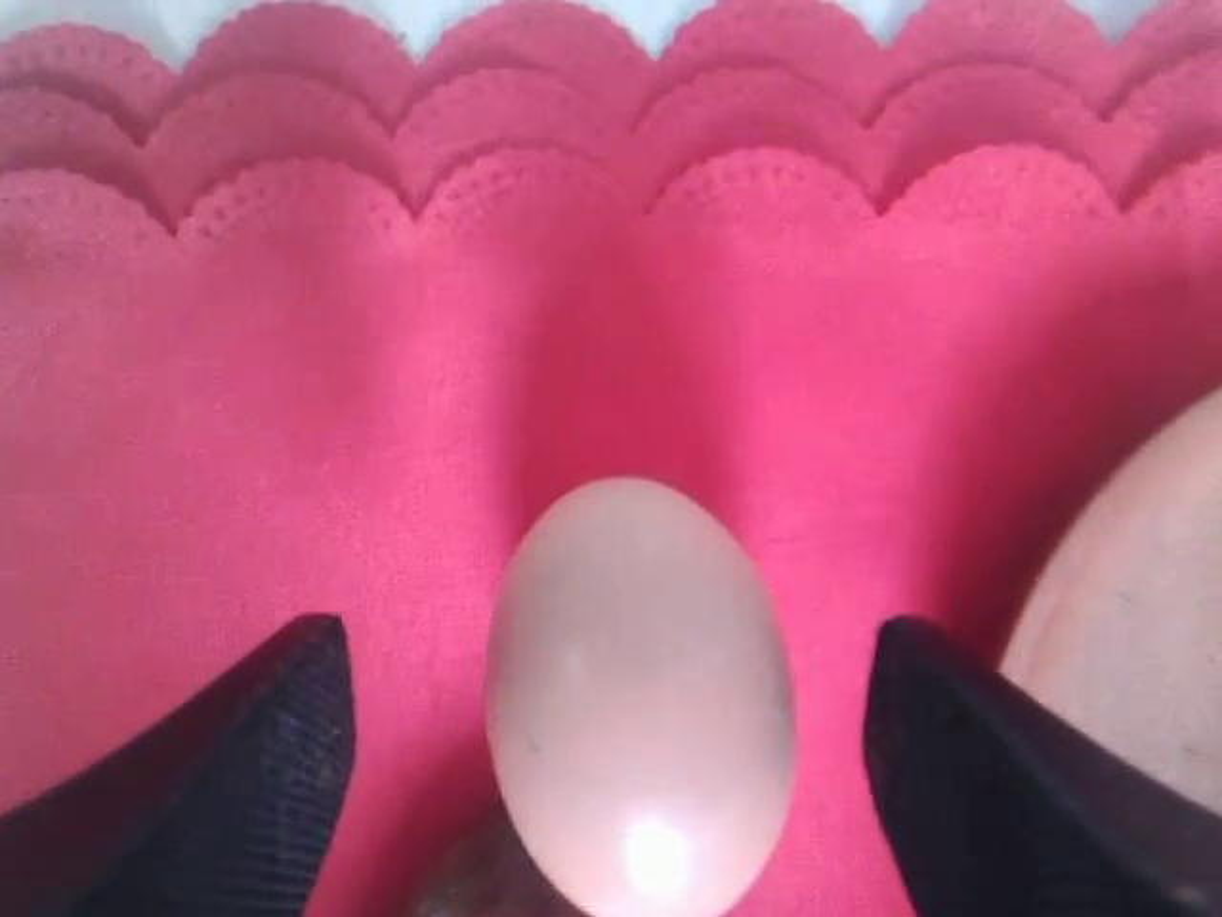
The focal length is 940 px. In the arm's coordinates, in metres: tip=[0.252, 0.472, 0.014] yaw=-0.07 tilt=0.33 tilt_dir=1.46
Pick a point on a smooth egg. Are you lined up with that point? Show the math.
Smooth egg: pixel (642, 688)
Going straight down, the gripper lands at: (619, 685)
Error right in the picture: about 0.002 m
Error up in the picture: about 0.004 m
Picture right, in the arm's axes = (cos(yaw), sin(yaw)) = (cos(-0.07), sin(-0.07)) = (0.998, -0.070)
Picture up, in the arm's axes = (-sin(yaw), cos(yaw)) = (0.070, 0.998)
Move = error right * picture right + error up * picture up = 0.002 * (0.998, -0.070) + 0.004 * (0.070, 0.998) = (0.002, 0.004) m
Target = tip + move = (0.252, 0.472) + (0.002, 0.004) = (0.254, 0.476) m
Distance to move = sqrt(0.002^2 + 0.004^2) = 0.004 m
Lined up (within 0.02 m)? 0.004 < 0.02, so yes
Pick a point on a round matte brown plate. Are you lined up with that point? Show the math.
Round matte brown plate: pixel (1117, 639)
Going straight down, the gripper lands at: (619, 685)
Error right in the picture: about 0.075 m
Error up in the picture: about 0.003 m
Picture right, in the arm's axes = (cos(yaw), sin(yaw)) = (cos(-0.07), sin(-0.07)) = (0.998, -0.070)
Picture up, in the arm's axes = (-sin(yaw), cos(yaw)) = (0.070, 0.998)
Move = error right * picture right + error up * picture up = 0.075 * (0.998, -0.070) + 0.003 * (0.070, 0.998) = (0.075, -0.002) m
Target = tip + move = (0.252, 0.472) + (0.075, -0.002) = (0.327, 0.470) m
Distance to move = sqrt(0.075^2 + (-0.002)^2) = 0.075 m
Lined up (within 0.02 m)? 0.075 >= 0.02, so no
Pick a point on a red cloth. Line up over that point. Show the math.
Red cloth: pixel (816, 277)
Going straight down, the gripper lands at: (619, 685)
Error right in the picture: about 0.031 m
Error up in the picture: about 0.057 m
Picture right, in the arm's axes = (cos(yaw), sin(yaw)) = (cos(-0.07), sin(-0.07)) = (0.998, -0.070)
Picture up, in the arm's axes = (-sin(yaw), cos(yaw)) = (0.070, 0.998)
Move = error right * picture right + error up * picture up = 0.031 * (0.998, -0.070) + 0.057 * (0.070, 0.998) = (0.035, 0.055) m
Target = tip + move = (0.252, 0.472) + (0.035, 0.055) = (0.287, 0.527) m
Distance to move = sqrt(0.035^2 + 0.055^2) = 0.065 m
Lined up before the move (within 0.02 m)? 0.065 >= 0.02, so no
